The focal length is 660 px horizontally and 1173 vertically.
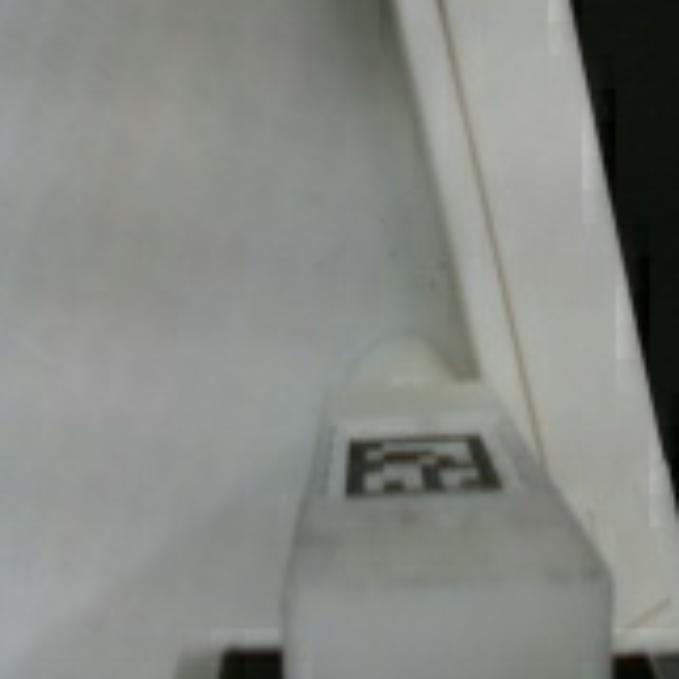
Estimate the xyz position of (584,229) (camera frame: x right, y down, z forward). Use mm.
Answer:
(45, -11, 120)

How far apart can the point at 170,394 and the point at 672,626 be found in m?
0.11

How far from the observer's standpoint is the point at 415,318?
148mm

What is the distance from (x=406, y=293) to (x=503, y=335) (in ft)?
0.10

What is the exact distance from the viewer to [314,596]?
5.9 centimetres

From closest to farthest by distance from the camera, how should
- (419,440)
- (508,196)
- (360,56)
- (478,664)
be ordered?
(478,664), (419,440), (508,196), (360,56)

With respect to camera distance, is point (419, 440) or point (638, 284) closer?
point (419, 440)

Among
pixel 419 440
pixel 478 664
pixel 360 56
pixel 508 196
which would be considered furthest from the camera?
pixel 360 56

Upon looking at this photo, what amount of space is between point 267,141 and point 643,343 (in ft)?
0.29

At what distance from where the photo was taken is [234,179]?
0.485 feet

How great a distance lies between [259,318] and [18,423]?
5.5 cm

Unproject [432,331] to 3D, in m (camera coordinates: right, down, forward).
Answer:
(0.021, -0.001, 0.148)

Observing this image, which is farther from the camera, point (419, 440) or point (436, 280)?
point (436, 280)

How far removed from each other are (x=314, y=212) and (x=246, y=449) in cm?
3.4

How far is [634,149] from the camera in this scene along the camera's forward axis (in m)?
0.14

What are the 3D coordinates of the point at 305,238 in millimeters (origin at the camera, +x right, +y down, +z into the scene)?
(-7, -13, 148)

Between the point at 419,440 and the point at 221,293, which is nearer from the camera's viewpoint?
the point at 419,440

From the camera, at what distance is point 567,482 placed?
124 millimetres

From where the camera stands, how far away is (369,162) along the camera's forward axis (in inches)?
5.75

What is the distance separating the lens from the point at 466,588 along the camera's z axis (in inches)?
2.62

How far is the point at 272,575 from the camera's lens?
0.15 m

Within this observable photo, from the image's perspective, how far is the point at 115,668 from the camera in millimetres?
158
